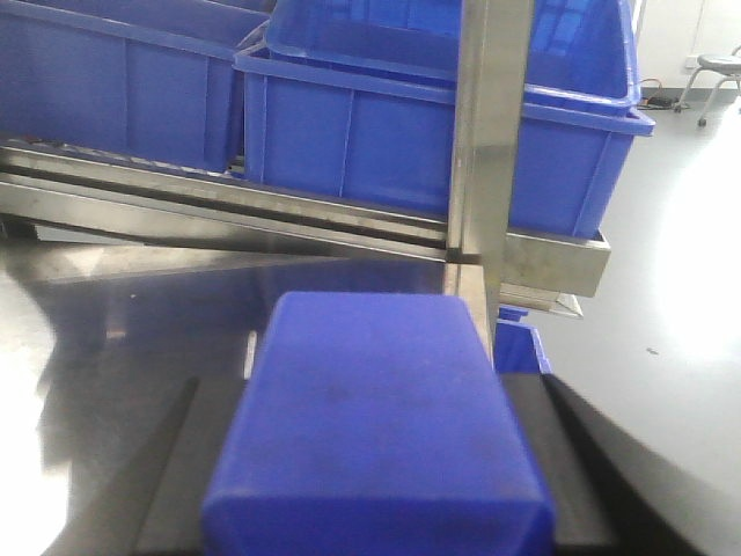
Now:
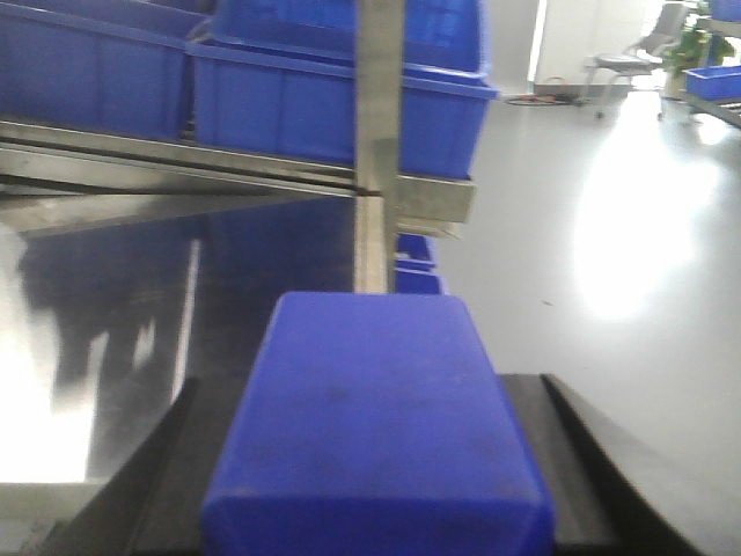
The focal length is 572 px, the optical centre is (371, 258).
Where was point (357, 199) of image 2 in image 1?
[448, 267]
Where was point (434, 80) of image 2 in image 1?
[562, 108]
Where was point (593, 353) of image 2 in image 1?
[711, 422]
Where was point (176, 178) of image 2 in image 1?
[218, 229]
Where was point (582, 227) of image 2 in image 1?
[689, 257]
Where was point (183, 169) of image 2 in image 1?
[225, 215]
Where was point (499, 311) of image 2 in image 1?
[593, 358]
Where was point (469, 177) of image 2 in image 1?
[600, 237]
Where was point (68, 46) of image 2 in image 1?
[94, 57]
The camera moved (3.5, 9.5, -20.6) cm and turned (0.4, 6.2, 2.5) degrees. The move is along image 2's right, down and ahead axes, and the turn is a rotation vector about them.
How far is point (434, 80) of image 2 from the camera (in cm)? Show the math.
Same point in image 1: (562, 108)
Lens distortion: small
Corrected for the turn = (562, 108) rotated by (-0.4, -6.2, -2.5) degrees = (489, 110)
Shift in x = 489 − 434 = 55 px
Pixels from centre = 489 − 371 = 118 px
Depth = (focal length × move right − pixels from centre × move ahead) / shift = (572 × 3.5 − 118 × (-20.6)) / 55 = (2002 − (-2430.8)) / 55 = 4432.8 / 55 = 80.6 cm
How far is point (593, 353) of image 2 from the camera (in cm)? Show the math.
Same point in image 1: (711, 422)
Lens distortion: small
Corrected for the turn = (711, 422) rotated by (-0.4, -6.2, -2.5) degrees = (639, 404)
Shift in y = 404 − 353 = 51 px
Pixels from centre = 404 − 258 = 146 px
Depth = (focal length × move down − pixels from centre × move ahead) / shift = (572 × 9.5 − 146 × (-20.6)) / 51 = (5434 − (-3007.6)) / 51 = 8441.6 / 51 = 165.5 cm
